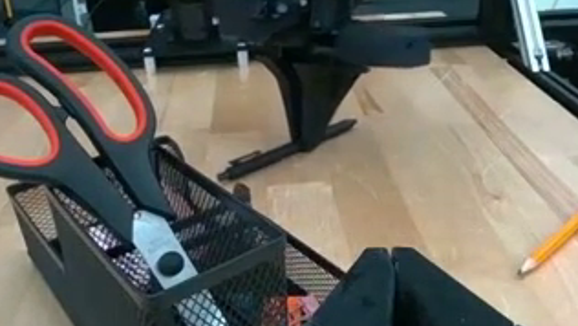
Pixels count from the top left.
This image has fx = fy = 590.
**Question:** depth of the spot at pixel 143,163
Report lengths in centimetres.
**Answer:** 25.1

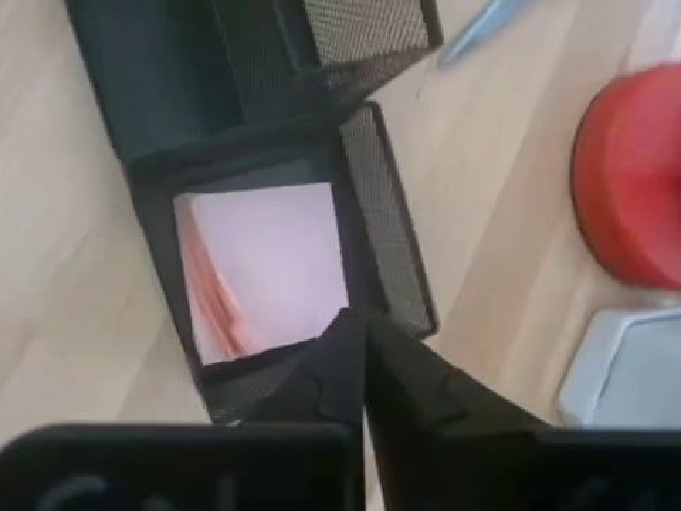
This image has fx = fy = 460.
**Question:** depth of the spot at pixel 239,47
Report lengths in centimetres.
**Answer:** 17.2

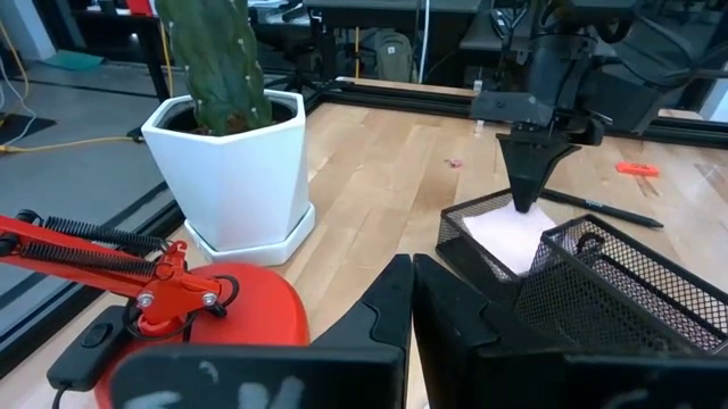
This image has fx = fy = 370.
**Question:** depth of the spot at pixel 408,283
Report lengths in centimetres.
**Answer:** 8.4

